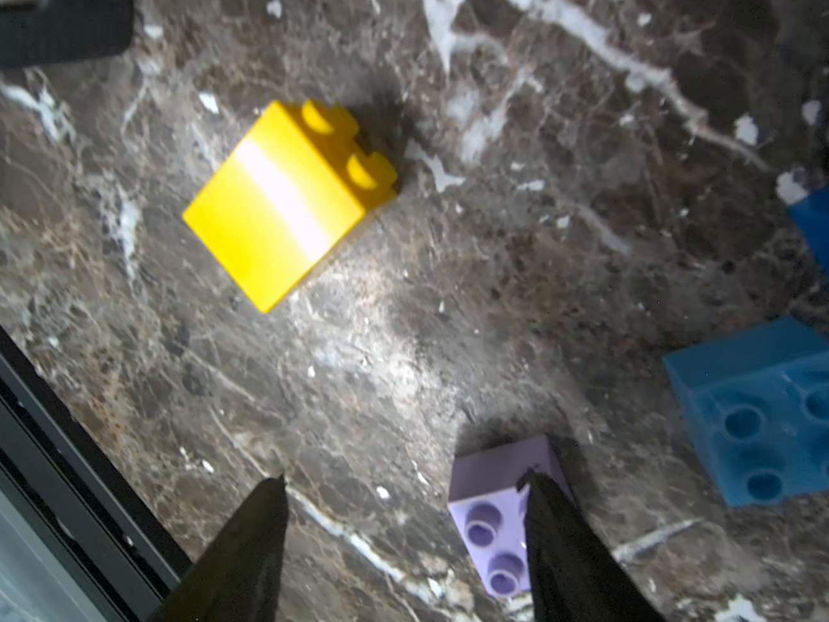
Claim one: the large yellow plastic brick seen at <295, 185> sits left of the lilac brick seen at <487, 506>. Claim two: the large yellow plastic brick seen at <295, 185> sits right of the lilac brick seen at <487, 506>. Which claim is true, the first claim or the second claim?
the first claim
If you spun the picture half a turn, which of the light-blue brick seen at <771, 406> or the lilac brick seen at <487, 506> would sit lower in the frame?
the light-blue brick
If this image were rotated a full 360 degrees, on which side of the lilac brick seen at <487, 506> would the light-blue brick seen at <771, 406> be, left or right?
right
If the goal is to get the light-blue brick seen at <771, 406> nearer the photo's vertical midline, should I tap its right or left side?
right
